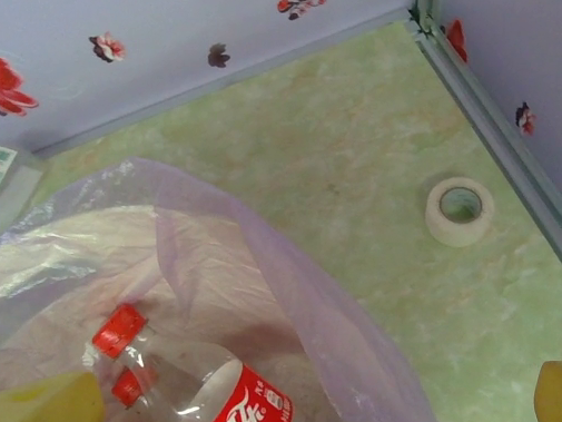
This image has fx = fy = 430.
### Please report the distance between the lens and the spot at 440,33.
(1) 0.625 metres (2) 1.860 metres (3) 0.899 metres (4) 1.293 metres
1

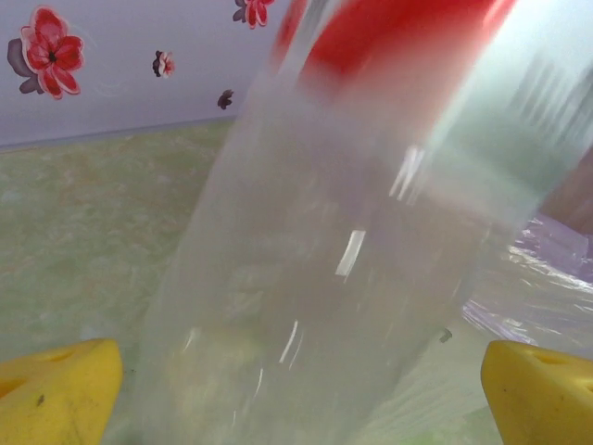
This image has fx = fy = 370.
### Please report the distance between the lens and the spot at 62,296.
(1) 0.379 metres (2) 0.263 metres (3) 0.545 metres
1

